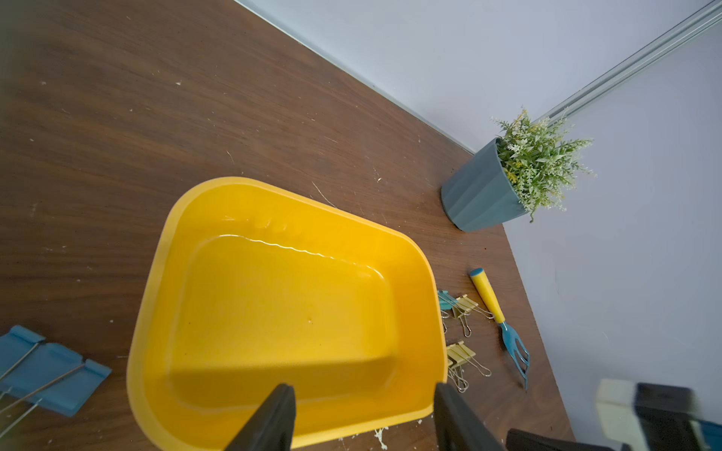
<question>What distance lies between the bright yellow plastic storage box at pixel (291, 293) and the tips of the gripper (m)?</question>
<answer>It measures 0.165m.</answer>
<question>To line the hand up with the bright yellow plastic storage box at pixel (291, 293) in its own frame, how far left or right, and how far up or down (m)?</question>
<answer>Shift 0.068m to the left and 0.063m down.</answer>
